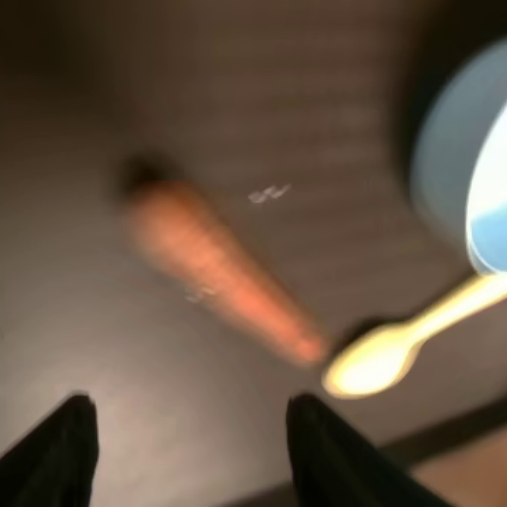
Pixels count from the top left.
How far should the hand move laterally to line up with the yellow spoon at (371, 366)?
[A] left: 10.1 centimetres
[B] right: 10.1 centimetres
[B] right: 10.1 centimetres

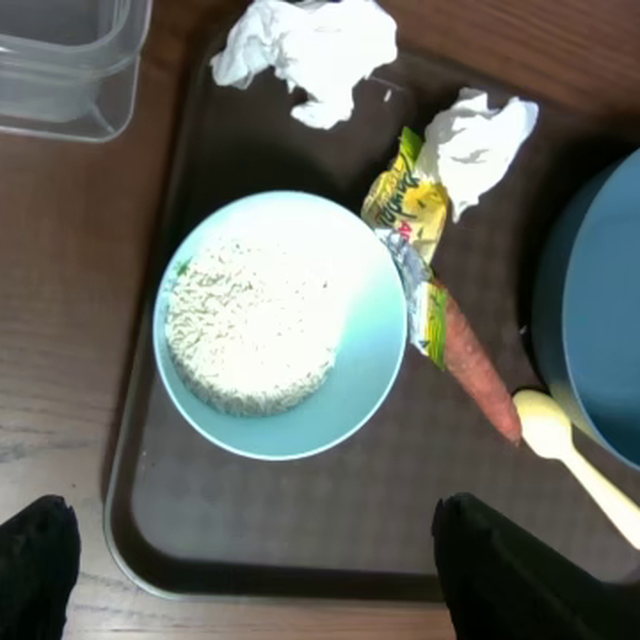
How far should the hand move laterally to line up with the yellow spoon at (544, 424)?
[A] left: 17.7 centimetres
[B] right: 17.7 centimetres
[B] right: 17.7 centimetres

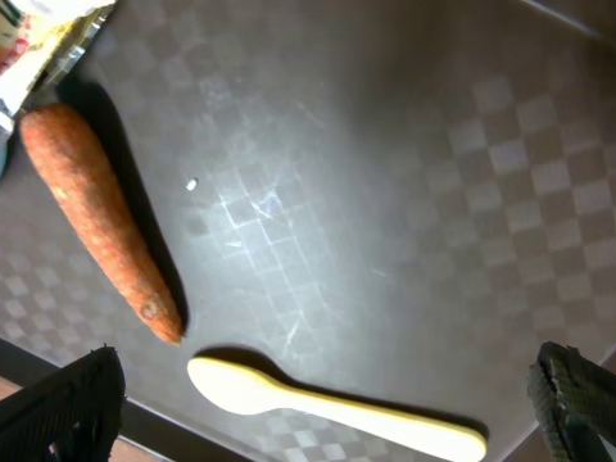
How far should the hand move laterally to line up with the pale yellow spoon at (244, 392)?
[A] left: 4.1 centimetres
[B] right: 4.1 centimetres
[A] left: 4.1 centimetres

